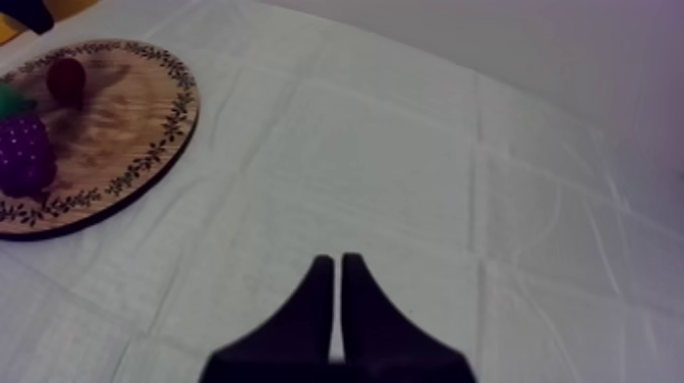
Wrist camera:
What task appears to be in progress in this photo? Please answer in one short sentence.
A gripper appears to be positioned over a covered surface, possibly to handle the nearby items, although the exact task is unclear.

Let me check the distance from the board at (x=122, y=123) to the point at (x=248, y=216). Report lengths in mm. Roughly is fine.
Approximately 179 mm

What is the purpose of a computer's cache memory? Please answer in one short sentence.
Cache memory stores frequently used data so that the processor can access it more quickly.

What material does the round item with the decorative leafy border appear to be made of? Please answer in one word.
Wood

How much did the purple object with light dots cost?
The price of the purple object cannot be determined from the photo.

